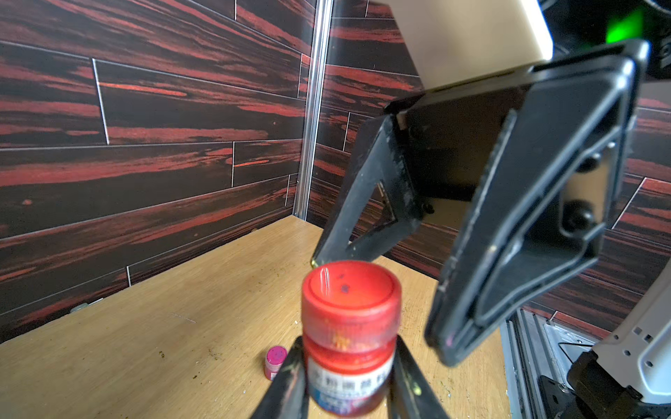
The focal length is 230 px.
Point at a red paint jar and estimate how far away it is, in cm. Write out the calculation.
Location: (350, 303)
Edge pixels: (303, 337), (395, 339)
Size in the image = sqrt((395 - 303)**2 + (339 - 337)**2) = 92 px
True size ~ 2.8 cm
Depth = focal length * true size / size in the image = 230 * 2.8 / 92 = 7.0 cm
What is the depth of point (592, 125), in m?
0.06
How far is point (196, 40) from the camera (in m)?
0.41
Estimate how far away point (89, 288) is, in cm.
40.8
